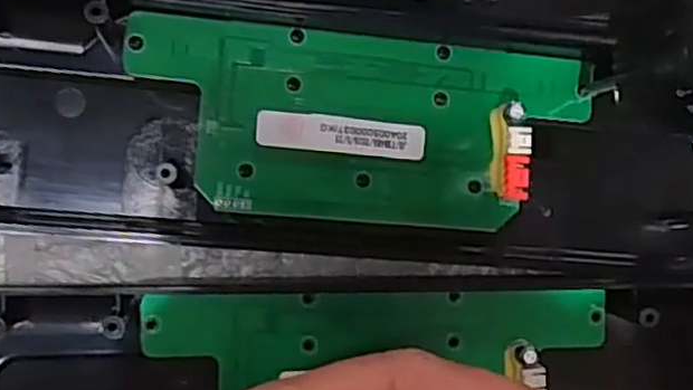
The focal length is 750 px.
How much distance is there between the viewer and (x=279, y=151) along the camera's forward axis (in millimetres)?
217

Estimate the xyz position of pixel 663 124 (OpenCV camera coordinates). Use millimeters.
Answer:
(101, -22, 239)

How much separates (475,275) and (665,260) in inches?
2.48

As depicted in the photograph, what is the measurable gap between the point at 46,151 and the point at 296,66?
0.07 meters

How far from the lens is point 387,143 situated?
0.727 feet

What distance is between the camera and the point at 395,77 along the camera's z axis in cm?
22.4

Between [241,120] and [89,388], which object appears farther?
[89,388]

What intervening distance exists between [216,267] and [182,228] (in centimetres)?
1.7

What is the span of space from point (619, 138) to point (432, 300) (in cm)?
7.9

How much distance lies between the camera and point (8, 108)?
213mm

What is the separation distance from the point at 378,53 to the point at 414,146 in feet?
0.10

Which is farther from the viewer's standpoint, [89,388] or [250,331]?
[89,388]

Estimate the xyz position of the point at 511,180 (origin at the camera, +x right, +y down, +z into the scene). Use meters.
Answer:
(0.048, -0.004, 0.221)

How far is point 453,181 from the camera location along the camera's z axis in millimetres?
224

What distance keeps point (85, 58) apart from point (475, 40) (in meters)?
0.12

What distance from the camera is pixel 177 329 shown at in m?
0.21

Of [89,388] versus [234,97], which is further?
[89,388]

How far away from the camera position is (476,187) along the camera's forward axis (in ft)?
0.74

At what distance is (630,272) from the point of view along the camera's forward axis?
0.24 meters

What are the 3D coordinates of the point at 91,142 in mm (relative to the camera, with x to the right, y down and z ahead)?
(-73, -15, 216)

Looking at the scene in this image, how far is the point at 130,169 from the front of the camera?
21.8 cm
